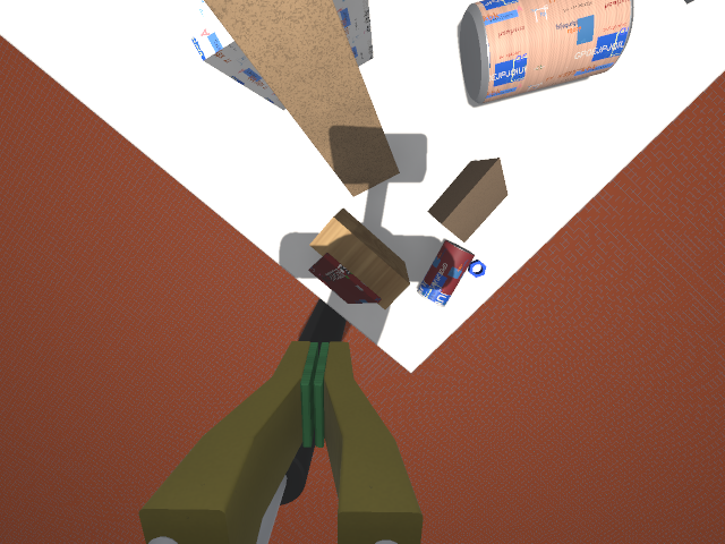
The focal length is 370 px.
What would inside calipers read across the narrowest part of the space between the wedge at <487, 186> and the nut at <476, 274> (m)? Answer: around 0.02 metres
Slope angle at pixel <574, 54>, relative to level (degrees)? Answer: around 39 degrees
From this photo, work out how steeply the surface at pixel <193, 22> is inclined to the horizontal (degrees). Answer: around 0 degrees
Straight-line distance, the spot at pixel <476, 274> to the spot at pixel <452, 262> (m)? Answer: around 0.04 metres
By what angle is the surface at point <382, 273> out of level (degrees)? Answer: around 0 degrees
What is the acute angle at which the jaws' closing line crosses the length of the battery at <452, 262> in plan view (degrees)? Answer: around 65 degrees
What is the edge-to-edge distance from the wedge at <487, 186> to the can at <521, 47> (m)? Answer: around 0.05 metres
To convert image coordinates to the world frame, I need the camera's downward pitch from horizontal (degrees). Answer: around 75 degrees
